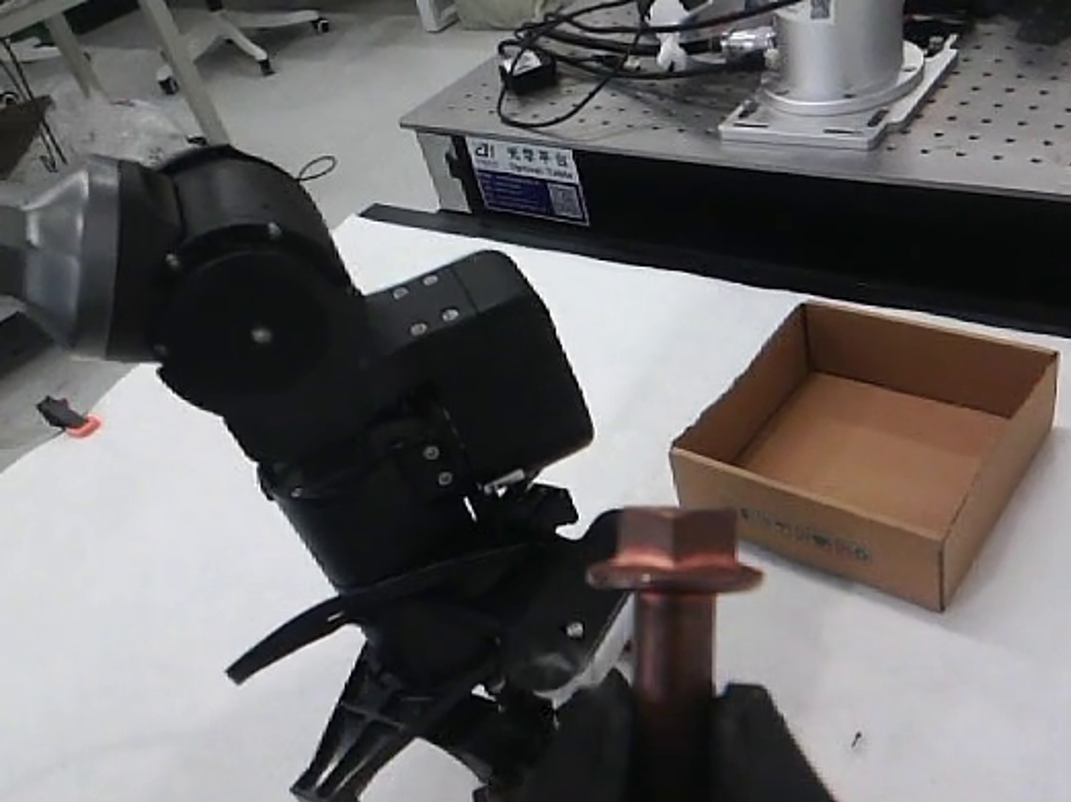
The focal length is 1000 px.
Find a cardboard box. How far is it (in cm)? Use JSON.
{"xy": [821, 538], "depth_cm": 48.3}
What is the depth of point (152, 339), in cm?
26.8
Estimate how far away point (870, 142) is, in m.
0.718
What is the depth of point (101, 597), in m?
0.592
